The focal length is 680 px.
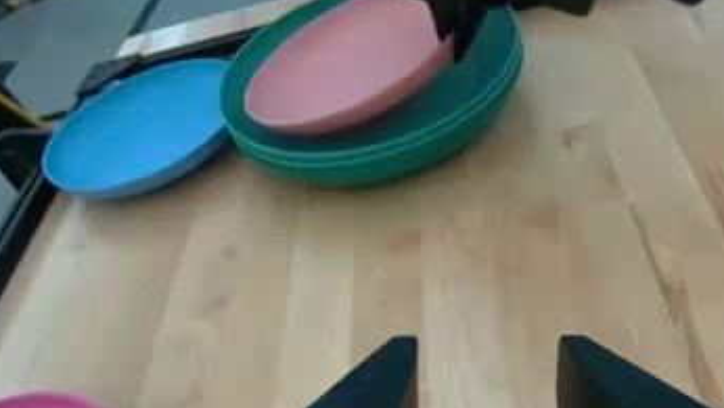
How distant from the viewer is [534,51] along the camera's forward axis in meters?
0.609

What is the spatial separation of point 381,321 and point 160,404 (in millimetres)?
146

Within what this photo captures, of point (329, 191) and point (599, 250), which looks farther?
point (329, 191)

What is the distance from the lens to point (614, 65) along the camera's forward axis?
1.821 ft

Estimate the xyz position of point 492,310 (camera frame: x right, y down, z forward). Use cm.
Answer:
(7.8, 6.4, 39.7)

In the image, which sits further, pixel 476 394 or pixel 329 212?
pixel 329 212

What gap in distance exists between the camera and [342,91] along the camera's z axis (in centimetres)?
55.9

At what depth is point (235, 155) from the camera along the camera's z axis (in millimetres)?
620

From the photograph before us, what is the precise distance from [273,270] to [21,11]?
4488mm

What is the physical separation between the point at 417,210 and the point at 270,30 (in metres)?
0.264

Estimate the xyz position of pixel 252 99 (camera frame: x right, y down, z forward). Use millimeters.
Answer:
(-89, -85, 579)

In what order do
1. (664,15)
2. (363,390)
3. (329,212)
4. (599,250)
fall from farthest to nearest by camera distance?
(664,15)
(329,212)
(599,250)
(363,390)

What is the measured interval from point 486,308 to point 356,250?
4.44 inches

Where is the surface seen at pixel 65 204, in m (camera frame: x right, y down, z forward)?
(-0.266, 0.001, 0.642)

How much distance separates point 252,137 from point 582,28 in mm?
311

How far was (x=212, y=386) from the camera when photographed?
0.421 metres

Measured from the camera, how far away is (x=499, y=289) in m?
0.409

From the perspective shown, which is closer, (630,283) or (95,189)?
(630,283)

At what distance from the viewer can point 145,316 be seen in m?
0.491

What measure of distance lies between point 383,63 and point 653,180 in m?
0.238

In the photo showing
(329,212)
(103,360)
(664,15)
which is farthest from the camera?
(664,15)

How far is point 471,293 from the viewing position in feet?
1.353

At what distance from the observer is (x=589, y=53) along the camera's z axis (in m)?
0.579
